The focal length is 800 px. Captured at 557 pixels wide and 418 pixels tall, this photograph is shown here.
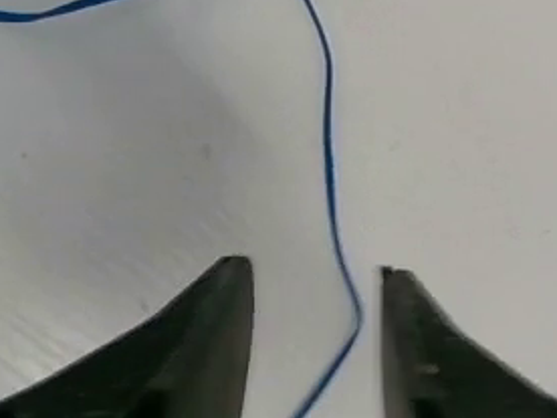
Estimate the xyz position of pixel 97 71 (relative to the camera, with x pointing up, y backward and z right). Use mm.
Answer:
(40, -233, -52)

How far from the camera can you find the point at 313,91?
0.254 meters

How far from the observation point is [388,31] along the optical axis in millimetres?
254

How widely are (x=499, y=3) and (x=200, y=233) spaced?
0.414ft

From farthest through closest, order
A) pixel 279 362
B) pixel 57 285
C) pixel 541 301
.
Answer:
pixel 541 301 > pixel 279 362 > pixel 57 285

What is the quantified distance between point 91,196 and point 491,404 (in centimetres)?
18.3

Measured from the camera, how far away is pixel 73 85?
232mm

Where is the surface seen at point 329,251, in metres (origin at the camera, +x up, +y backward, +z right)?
(-0.015, -0.277, 0.018)

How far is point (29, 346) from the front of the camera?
0.257 meters

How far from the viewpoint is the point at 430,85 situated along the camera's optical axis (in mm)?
265

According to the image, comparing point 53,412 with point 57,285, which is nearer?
point 53,412

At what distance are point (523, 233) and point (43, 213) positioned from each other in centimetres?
17.4

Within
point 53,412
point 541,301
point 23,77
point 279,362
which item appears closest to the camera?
point 53,412

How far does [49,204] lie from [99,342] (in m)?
0.050

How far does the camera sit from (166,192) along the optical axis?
252 millimetres

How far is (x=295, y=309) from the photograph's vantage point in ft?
0.922

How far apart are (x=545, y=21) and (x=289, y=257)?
0.399 ft

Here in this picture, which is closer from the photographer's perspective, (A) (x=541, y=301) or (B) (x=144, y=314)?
(B) (x=144, y=314)

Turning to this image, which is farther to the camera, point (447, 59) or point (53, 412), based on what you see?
point (447, 59)

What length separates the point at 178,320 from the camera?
0.116 meters

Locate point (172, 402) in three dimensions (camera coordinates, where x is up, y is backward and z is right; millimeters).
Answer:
(-21, -86, -11)

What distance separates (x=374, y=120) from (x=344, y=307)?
7.0 cm

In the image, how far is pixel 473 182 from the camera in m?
0.284
